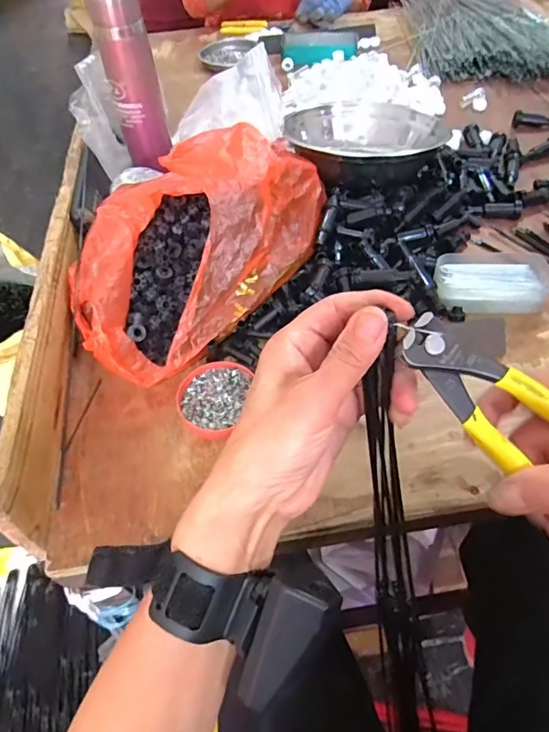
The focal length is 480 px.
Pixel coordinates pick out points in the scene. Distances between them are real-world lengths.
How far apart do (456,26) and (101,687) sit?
1257 mm

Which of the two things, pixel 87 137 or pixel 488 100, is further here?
pixel 488 100

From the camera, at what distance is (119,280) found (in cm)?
50.2

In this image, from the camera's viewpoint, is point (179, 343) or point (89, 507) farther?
point (179, 343)

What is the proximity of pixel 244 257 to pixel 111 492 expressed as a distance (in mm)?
255

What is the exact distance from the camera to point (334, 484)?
1.359 feet

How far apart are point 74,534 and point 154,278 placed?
27.7 cm

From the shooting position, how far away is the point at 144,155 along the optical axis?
74.1 cm

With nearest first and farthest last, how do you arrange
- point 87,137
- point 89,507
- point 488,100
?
point 89,507, point 87,137, point 488,100

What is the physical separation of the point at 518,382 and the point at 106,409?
1.258ft

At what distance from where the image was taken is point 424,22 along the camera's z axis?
1.088m

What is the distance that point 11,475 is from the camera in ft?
1.186

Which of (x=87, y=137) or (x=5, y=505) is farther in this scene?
(x=87, y=137)

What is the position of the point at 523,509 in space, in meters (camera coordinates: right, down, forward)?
(0.115, 0.066, 0.225)

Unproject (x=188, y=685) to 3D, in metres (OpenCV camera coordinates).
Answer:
(-0.043, 0.160, 0.243)

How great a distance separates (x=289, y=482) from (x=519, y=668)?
40.5 centimetres

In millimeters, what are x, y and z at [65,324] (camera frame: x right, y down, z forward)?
(-221, -44, 511)

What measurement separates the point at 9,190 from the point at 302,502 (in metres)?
2.477

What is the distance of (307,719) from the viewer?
451mm

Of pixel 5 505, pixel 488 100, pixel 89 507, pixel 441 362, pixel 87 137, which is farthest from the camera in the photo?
pixel 488 100

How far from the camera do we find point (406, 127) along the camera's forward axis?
0.696 metres

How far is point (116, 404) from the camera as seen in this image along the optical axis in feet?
1.619

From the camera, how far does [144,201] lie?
0.539 meters
